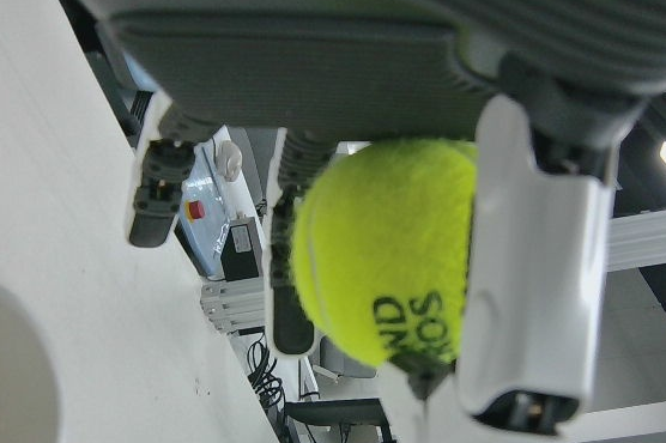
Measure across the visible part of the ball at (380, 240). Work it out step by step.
True span ≈ 4.7 cm
Edges: (369, 364), (390, 141)
Apparent span = √((390 − 369)² + (364 − 141)²) = 224 px
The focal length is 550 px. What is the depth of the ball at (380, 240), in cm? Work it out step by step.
Distance = focal length × true span ÷ apparent span = 550 × 4.7 ÷ 224 = 11.5 cm
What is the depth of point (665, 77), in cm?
6.5
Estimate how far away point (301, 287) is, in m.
0.130
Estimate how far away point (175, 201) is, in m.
0.176
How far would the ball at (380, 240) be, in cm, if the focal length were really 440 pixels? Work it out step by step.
Distance = focal length × true span ÷ apparent span = 440 × 4.7 ÷ 224 = 9.2 cm
